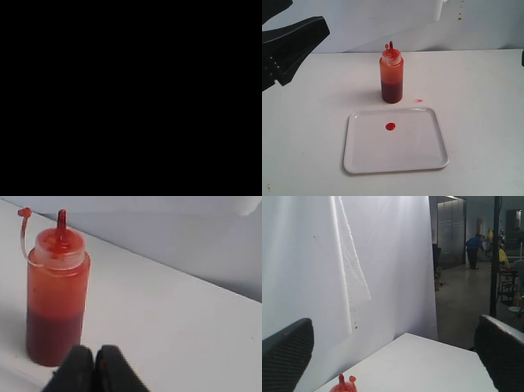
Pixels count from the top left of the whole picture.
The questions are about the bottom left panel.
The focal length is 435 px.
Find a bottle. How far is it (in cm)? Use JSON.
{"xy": [56, 301], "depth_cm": 47.3}
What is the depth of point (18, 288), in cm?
65.6
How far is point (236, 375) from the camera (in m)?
0.562
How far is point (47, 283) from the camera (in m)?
0.460
